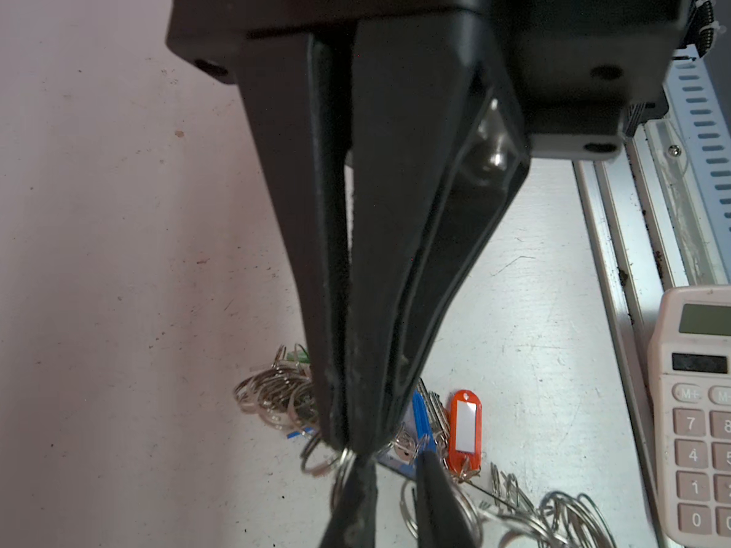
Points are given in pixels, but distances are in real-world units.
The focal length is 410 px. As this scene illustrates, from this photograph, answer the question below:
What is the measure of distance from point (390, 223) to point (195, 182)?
308 mm

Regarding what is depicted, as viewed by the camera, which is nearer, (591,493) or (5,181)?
(591,493)

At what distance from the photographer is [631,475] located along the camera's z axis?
10.24 inches

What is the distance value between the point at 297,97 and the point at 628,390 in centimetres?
29.5

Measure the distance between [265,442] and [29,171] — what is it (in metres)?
0.28

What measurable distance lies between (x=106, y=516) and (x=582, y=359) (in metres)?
0.32

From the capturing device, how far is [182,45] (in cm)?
8.9

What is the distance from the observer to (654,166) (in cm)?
30.8

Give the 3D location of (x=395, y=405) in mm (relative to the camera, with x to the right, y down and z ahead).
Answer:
(7, 28, 98)

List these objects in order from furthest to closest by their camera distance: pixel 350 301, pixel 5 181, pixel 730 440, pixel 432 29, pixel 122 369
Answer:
pixel 5 181, pixel 122 369, pixel 730 440, pixel 350 301, pixel 432 29

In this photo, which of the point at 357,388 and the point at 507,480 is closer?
the point at 357,388

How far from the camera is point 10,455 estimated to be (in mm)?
299

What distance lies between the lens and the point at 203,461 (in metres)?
0.29

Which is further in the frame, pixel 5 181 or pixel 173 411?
pixel 5 181

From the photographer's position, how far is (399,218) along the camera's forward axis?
70 millimetres

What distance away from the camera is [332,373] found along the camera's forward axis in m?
0.09

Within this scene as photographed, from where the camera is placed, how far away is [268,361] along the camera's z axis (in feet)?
0.98

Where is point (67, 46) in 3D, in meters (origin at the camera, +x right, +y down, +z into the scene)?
(-0.270, -0.195, 0.386)

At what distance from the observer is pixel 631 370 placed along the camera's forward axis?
274mm

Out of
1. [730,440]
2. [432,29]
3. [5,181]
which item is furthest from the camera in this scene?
[5,181]

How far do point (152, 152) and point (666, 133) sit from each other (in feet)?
1.39

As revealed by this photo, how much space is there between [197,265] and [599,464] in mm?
307

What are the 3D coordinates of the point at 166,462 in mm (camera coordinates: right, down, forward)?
(-127, 113, 288)
